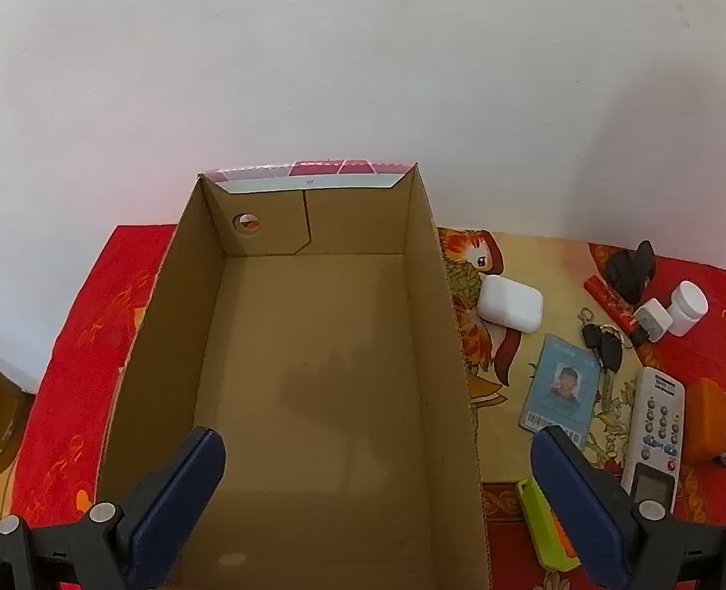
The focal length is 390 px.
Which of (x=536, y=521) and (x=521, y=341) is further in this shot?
(x=521, y=341)

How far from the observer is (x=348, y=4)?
0.207 meters

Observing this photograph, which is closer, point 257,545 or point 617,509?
point 617,509

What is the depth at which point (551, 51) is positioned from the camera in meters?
0.215

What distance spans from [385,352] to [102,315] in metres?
0.260

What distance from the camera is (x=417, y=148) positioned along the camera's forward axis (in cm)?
30.0

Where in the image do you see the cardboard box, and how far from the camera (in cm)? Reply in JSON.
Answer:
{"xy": [309, 400], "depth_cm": 24.9}

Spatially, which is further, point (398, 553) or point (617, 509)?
point (398, 553)

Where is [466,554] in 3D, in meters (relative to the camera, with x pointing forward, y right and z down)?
(0.134, 0.044, 0.111)

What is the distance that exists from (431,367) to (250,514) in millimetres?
143

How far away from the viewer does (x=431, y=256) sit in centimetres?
22.4

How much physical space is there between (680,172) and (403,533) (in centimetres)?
39.8

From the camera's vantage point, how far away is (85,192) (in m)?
0.326

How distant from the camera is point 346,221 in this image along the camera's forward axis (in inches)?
11.92

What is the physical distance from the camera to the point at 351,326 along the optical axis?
286 mm

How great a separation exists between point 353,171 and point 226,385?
0.175 meters

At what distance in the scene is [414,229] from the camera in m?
0.273

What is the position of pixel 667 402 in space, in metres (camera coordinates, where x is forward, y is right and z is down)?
(0.225, 0.240, 0.081)
